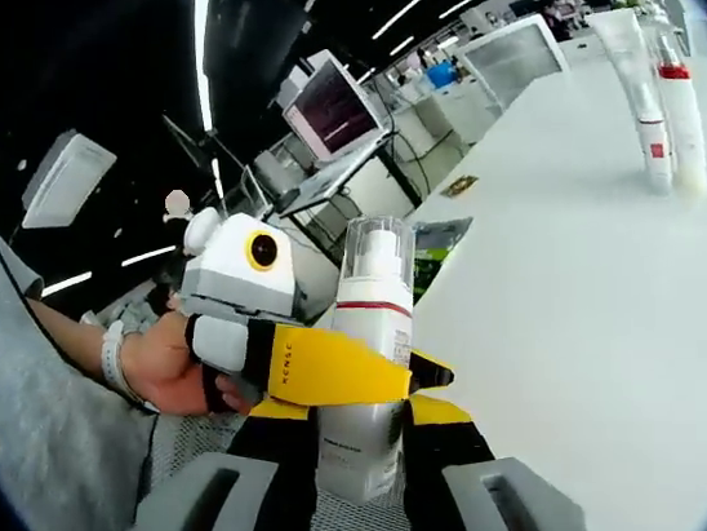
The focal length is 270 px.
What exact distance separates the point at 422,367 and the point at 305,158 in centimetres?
577.6

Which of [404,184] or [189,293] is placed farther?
[404,184]

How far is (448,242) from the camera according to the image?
0.340 m

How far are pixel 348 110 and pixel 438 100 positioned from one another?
2416mm

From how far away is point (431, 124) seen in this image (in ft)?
10.608

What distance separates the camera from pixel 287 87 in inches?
138.07

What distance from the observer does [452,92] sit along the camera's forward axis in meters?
2.182

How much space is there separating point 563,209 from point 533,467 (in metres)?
0.260

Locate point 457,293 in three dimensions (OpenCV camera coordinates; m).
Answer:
(0.108, 0.029, 0.269)

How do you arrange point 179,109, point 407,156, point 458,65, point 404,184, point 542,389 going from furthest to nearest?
point 407,156 → point 179,109 → point 458,65 → point 404,184 → point 542,389

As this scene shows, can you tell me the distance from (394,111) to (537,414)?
3803 millimetres

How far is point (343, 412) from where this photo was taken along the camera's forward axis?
0.298 feet

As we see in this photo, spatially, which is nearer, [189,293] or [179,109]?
[189,293]

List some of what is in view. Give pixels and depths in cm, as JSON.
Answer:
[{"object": "white tabletop", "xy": [577, 333], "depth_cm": 14.5}, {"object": "pump bottle", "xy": [369, 322], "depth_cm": 9.4}]

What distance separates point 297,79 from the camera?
3.397 m

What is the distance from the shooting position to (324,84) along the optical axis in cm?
58.1

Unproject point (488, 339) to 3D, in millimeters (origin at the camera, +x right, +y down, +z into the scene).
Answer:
(113, 62, 204)

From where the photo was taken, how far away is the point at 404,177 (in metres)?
0.822
